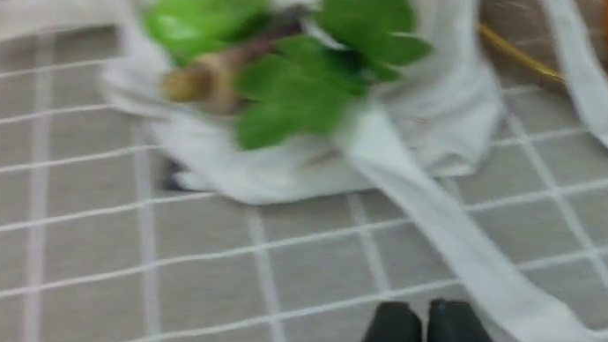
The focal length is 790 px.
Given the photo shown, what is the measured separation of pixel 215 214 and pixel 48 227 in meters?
0.071

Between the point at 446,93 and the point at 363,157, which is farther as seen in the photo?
the point at 446,93

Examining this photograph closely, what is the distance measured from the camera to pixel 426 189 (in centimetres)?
29.8

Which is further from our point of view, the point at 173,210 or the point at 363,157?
the point at 173,210

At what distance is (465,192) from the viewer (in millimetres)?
363

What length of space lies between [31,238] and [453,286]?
0.182 m

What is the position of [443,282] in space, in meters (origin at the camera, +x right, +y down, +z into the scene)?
(0.058, 0.047, 0.327)

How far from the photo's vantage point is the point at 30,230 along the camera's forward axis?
1.198ft

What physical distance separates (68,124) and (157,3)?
8.5 cm

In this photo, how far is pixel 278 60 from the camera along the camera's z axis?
0.315 meters

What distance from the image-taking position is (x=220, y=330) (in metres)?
0.320

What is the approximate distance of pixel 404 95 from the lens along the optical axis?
0.362 metres

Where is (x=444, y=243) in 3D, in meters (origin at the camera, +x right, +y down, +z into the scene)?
(0.054, 0.028, 0.305)

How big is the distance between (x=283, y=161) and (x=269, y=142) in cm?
4.8

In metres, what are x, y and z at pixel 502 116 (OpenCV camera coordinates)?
(0.101, -0.028, 0.399)

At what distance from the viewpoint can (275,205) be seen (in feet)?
1.204

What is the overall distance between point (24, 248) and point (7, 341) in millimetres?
48

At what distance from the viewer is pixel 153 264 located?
13.63 inches

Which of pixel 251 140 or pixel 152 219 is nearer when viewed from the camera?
pixel 251 140

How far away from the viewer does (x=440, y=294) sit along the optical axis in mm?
323
